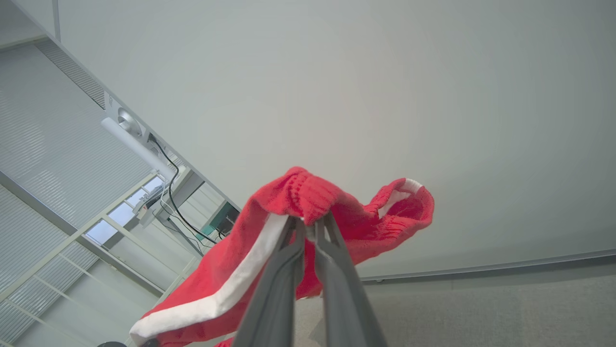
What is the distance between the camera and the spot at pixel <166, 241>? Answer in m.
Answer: About 1.672 m.
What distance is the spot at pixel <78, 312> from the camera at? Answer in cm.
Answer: It's about 129.6 cm away.
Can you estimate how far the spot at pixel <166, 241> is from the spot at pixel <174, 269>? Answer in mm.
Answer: It's about 210 mm.
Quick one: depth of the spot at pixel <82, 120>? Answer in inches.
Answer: Somewhere near 57.6 in.
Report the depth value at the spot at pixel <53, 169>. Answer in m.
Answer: Around 1.329 m.
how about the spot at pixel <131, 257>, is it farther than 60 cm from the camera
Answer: Yes.
